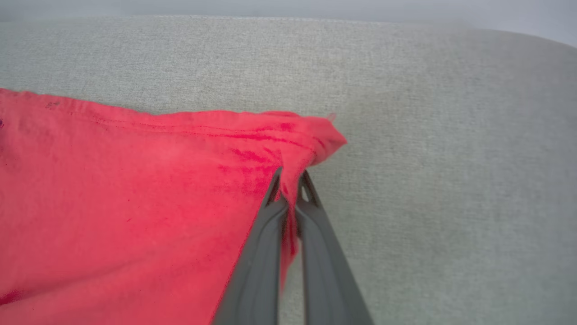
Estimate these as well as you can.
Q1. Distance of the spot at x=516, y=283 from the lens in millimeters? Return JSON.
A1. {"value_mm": 167}

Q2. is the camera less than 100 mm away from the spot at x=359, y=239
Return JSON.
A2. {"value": false}

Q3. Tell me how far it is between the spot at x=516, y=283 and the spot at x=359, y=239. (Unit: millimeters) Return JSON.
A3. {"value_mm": 135}

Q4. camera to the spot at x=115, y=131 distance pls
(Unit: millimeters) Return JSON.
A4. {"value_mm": 200}

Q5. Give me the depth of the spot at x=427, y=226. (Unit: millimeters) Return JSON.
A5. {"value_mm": 174}

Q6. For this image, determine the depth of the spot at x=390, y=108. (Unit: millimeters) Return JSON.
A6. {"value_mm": 196}

